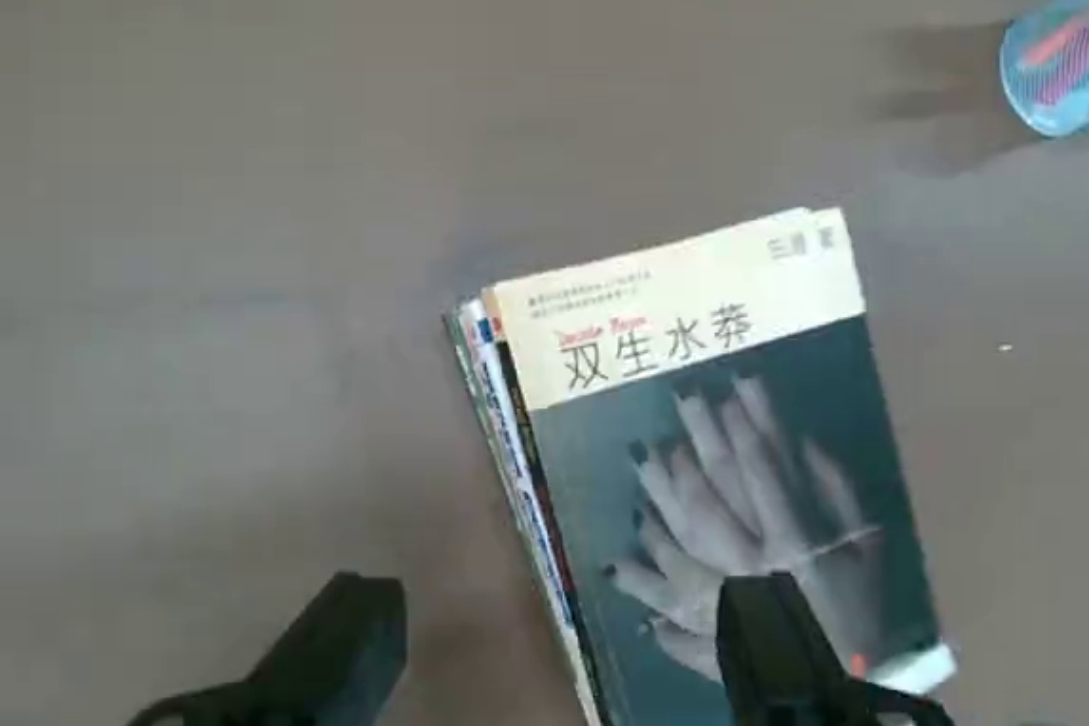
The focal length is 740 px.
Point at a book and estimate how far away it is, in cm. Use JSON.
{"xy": [681, 405], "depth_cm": 29.9}
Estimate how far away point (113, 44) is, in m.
0.287
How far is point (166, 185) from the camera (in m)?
0.290
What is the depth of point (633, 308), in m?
0.294
